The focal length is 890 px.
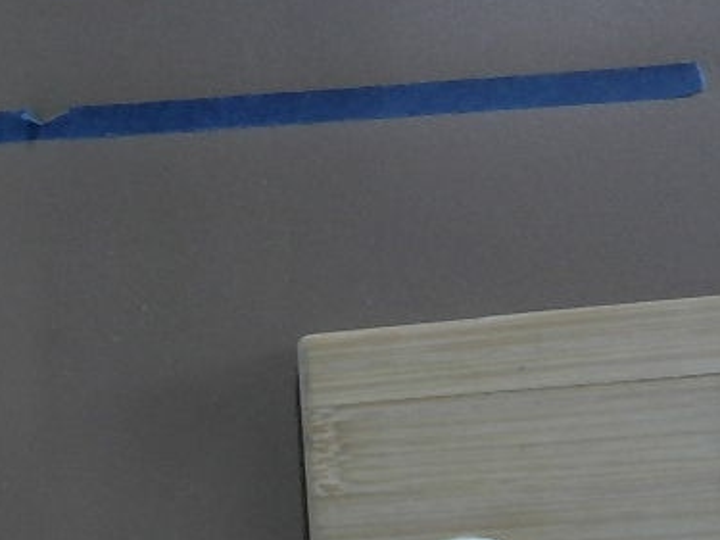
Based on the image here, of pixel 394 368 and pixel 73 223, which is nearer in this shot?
pixel 394 368

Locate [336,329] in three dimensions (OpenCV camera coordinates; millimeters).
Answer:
(-7, 17, 254)

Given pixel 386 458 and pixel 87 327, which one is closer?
pixel 386 458

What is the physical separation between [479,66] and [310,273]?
7.9 cm

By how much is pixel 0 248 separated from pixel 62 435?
0.059 m

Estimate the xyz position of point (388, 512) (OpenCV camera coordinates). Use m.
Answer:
(0.007, 0.063, 0.229)

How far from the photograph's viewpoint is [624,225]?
0.249 m

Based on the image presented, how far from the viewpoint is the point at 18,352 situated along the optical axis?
26.5 cm

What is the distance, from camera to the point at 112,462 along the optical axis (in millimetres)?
258

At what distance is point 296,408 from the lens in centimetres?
25.3

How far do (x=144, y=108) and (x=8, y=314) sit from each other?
73 millimetres

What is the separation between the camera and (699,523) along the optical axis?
0.219 meters

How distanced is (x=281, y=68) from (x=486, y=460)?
0.424 feet

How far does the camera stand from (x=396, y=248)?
25.6 cm

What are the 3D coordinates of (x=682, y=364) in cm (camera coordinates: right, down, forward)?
(8.3, 2.4, 22.6)

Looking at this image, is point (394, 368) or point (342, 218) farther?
point (342, 218)

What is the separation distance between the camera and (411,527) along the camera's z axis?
0.747ft

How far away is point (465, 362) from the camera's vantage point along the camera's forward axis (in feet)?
0.762

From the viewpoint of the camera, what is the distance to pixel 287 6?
0.885ft

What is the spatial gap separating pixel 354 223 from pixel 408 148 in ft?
0.089

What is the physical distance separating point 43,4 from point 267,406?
0.468ft
